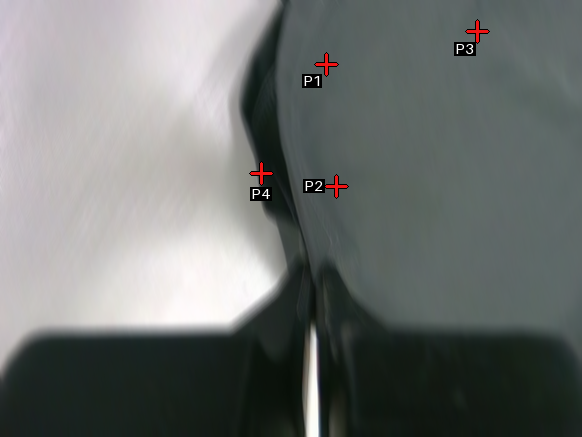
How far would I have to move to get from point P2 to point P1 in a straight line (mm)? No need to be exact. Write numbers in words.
Sixty-one millimetres.
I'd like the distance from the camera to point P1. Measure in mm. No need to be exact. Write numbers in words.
One hundred eighty-one millimetres.
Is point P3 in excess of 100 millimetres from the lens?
Yes.
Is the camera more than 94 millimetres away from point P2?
Yes.
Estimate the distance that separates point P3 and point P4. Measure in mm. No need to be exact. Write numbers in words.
One hundred thirty-seven millimetres.
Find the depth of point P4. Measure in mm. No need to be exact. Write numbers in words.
One hundred eighty-five millimetres.
